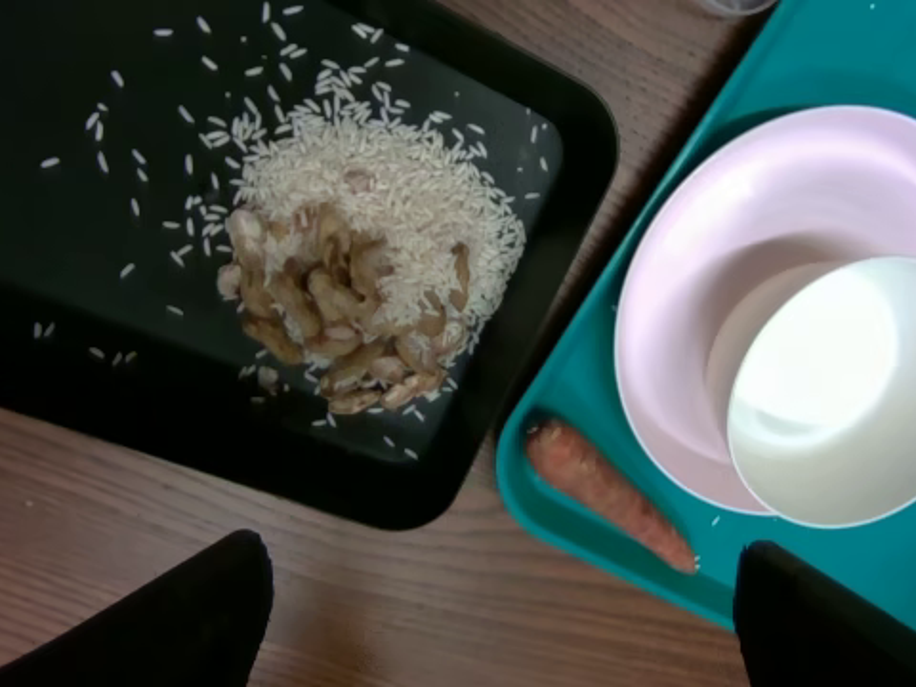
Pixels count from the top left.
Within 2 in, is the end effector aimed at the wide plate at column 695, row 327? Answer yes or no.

no

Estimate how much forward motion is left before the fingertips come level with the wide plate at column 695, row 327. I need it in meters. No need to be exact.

0.18 m

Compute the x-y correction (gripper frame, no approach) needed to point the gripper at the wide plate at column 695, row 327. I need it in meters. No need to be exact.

right by 0.09 m, down by 0.04 m

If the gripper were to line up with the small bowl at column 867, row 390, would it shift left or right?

right

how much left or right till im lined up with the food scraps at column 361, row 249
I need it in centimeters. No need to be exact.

left by 5 cm

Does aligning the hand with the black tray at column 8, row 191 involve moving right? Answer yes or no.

no

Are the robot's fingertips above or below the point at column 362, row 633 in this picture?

above

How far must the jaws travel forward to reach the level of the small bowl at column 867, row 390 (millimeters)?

186 mm

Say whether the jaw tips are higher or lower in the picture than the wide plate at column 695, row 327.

lower

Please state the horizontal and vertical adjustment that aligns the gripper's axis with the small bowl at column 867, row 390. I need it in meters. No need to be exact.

right by 0.17 m, down by 0.08 m

